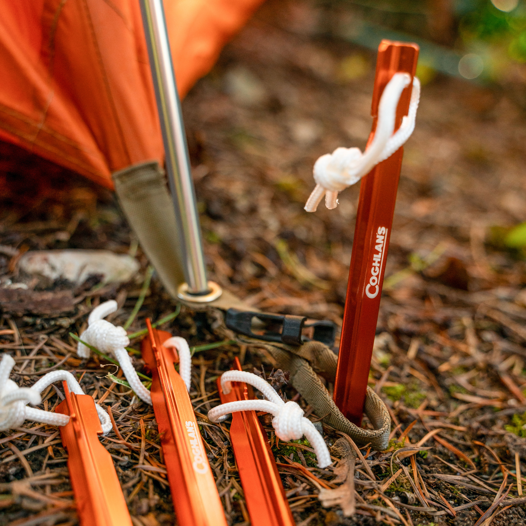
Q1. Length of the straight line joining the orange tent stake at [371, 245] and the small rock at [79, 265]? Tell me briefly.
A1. It's about 14.2 centimetres.

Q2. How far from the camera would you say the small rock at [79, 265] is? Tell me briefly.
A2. Approximately 26.9 centimetres.

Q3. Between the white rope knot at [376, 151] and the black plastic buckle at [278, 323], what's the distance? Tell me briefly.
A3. ~10.0 centimetres

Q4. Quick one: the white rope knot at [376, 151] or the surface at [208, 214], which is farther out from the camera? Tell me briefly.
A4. The surface at [208, 214] is further away.

